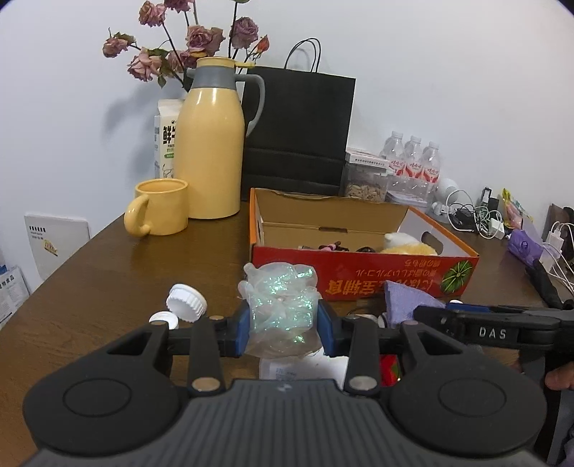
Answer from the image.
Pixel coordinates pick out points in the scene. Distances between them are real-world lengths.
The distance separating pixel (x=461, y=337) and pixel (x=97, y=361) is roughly 21.7 centimetres.
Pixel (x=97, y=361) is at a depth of 5.7 centimetres.
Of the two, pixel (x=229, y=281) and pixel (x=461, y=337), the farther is pixel (x=229, y=281).
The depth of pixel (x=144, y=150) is 68.3 centimetres.
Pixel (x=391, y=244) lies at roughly 39.8 centimetres from the camera.
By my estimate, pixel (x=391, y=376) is 16.5 centimetres from the camera.
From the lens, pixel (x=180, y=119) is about 43.1 centimetres away.
